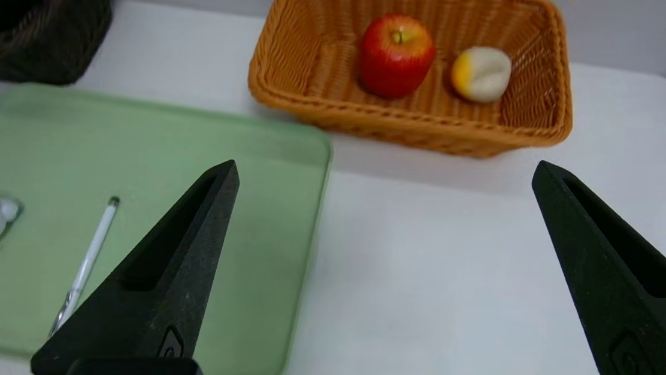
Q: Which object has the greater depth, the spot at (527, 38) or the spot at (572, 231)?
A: The spot at (527, 38).
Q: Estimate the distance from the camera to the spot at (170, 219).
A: Roughly 92 millimeters.
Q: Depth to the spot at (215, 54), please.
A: Roughly 491 millimeters.
